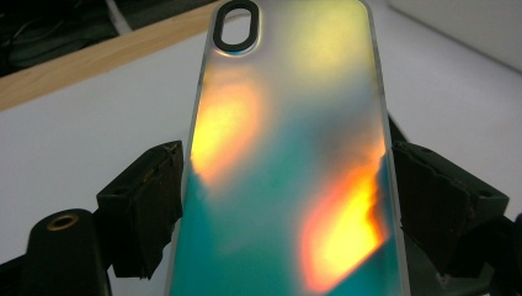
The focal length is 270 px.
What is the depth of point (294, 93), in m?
0.09
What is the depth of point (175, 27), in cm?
38.2
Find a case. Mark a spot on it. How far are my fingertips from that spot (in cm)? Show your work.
Where the fingertips would meet: at (285, 163), depth: about 11.2 cm
Case: at (289, 167), depth: about 8.7 cm
Forward = object depth - fingertip depth = 8.7 - 11.2 = -2.5 cm
Right of the fingertips: about -0.1 cm
Down from the fingertips: about 0.0 cm
Distance = sqrt(forward^2 + right^2 + down^2) = sqrt((-2.5)^2 + (-0.1)^2 + 0.0^2) = 2.5 cm
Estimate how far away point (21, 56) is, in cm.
133.4
